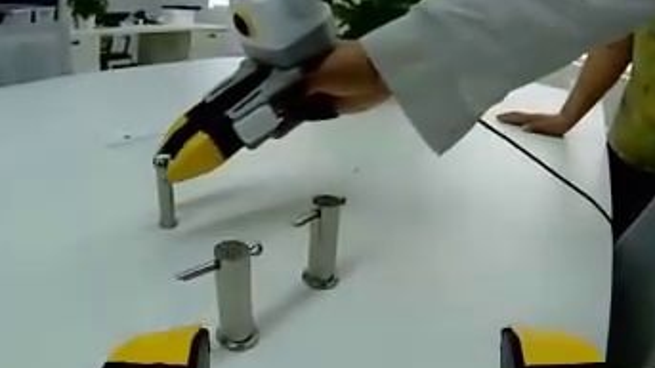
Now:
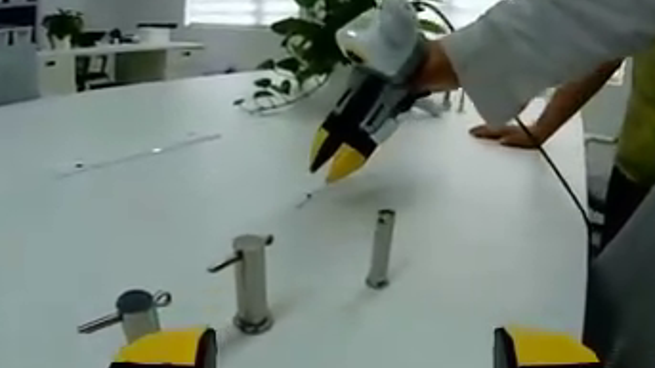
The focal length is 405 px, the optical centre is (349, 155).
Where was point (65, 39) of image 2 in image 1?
[90, 19]
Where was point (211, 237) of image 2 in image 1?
[269, 204]
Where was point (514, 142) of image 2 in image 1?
[538, 129]
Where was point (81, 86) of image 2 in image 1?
[104, 66]
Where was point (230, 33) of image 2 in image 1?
hidden
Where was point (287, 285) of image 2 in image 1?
[347, 247]
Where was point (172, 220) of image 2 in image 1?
[229, 188]
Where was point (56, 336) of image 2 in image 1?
[127, 293]
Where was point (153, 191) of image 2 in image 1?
hidden
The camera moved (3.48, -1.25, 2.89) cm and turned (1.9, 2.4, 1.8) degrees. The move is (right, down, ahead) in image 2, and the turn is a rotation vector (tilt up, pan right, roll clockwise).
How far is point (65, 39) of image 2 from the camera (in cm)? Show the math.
In image 1: (90, 19)
Lens distortion: too large to triangulate
Estimated depth ~ 250.8 cm
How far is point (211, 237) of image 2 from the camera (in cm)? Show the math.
In image 1: (269, 204)
Lens distortion: too large to triangulate
Estimated depth ~ 34.6 cm
